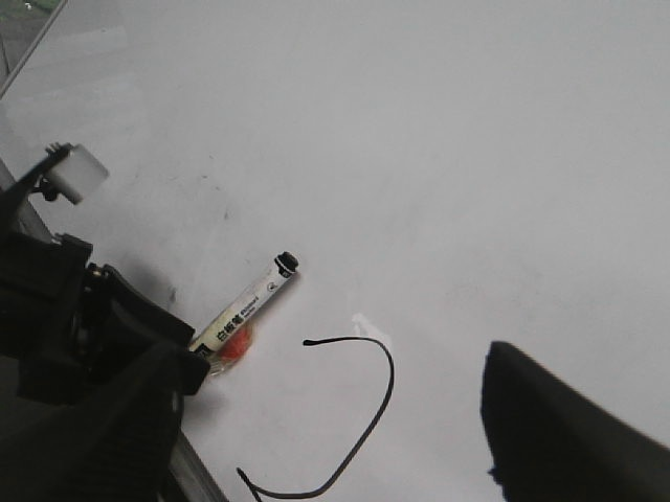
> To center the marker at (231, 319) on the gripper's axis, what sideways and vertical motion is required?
6.6 cm to the left, 9.2 cm down.
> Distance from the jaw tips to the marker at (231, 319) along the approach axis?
Approx. 19.1 cm.
